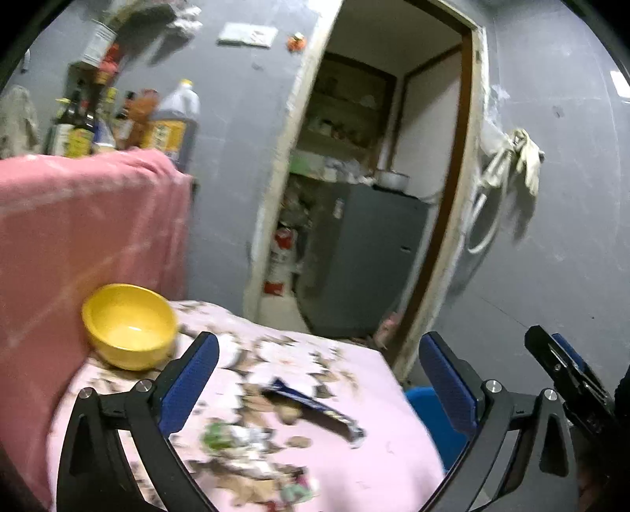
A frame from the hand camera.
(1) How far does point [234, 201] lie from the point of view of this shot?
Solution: 64.5 centimeters
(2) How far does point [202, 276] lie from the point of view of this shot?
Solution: 68.7 centimeters
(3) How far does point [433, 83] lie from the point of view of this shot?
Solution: 119.1 centimeters
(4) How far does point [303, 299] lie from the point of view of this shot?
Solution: 151.2 centimeters
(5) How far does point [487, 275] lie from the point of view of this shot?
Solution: 77.4 centimeters
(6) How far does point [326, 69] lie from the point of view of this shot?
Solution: 157.2 centimeters
